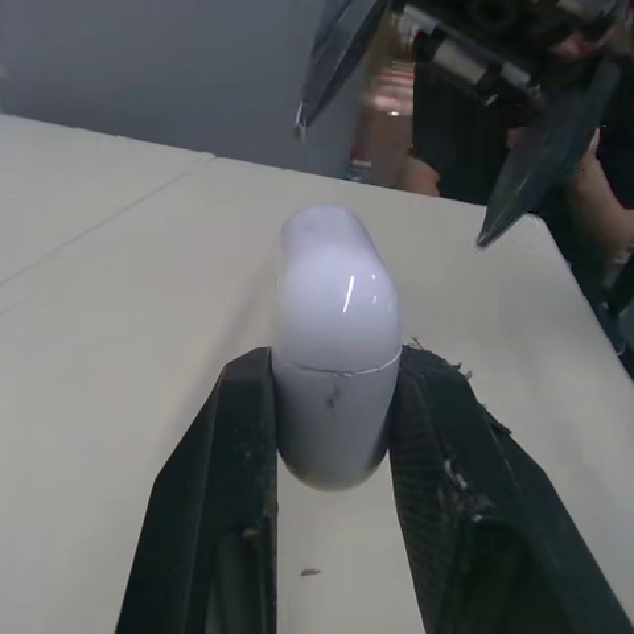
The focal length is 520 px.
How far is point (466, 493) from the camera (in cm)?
6.1
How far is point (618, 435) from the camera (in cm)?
27.0
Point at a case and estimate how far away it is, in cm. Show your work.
Pixel: (337, 336)
Endpoints: (272, 343), (400, 353)
Span in the image = sqrt((400 - 272)^2 + (353 - 343)^2) = 128 px
True span ≈ 1.9 cm
Depth = focal length * true span / span in the image = 520 * 1.9 / 128 = 7.7 cm
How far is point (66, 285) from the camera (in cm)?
32.9
